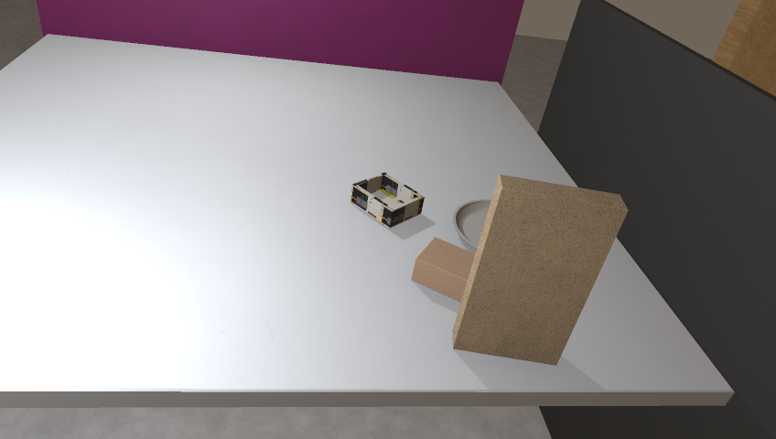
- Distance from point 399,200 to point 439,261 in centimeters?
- 21.1 centimetres
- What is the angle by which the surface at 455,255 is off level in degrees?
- 0 degrees
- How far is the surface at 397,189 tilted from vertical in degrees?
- 1 degree
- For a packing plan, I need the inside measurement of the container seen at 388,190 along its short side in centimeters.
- 6.6 centimetres
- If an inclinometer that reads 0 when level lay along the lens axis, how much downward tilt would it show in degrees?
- 33 degrees
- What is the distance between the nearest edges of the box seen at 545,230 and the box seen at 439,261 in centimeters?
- 5.4 centimetres
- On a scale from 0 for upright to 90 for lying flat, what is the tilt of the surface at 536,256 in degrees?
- 0 degrees
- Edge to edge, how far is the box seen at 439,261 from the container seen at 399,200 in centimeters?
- 8.9 centimetres
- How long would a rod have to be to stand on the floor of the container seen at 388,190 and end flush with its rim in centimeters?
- 2.9 centimetres
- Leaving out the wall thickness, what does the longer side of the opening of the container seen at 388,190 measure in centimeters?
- 8.2 centimetres
